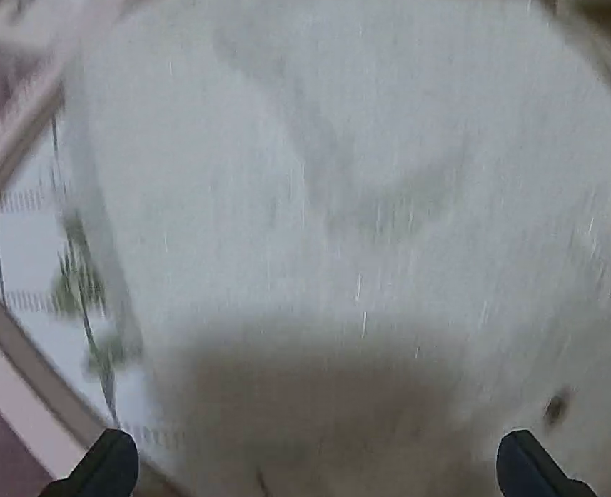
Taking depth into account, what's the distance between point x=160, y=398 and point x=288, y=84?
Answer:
0.149 m
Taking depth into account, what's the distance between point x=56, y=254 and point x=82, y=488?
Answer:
0.153 m
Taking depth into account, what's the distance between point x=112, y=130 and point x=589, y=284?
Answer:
0.236 m
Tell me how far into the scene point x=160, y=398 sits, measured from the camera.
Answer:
0.168 m
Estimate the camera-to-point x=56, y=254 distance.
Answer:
0.194 m
